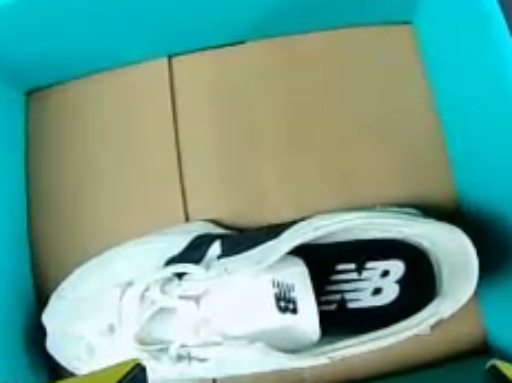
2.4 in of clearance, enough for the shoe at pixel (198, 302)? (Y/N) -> N.
